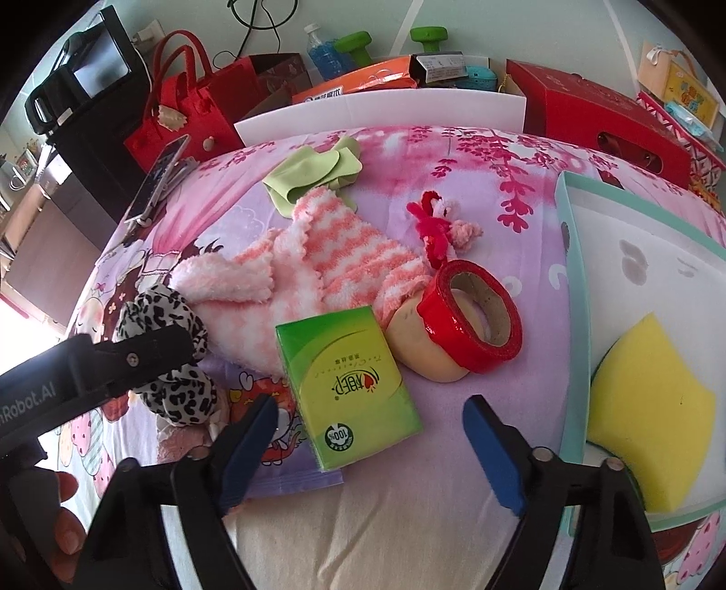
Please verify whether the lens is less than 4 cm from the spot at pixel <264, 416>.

no

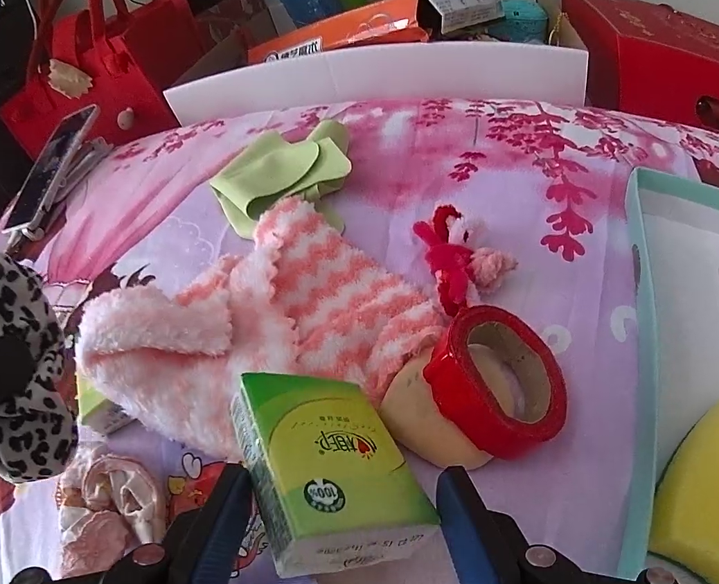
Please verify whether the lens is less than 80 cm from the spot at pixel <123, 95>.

yes

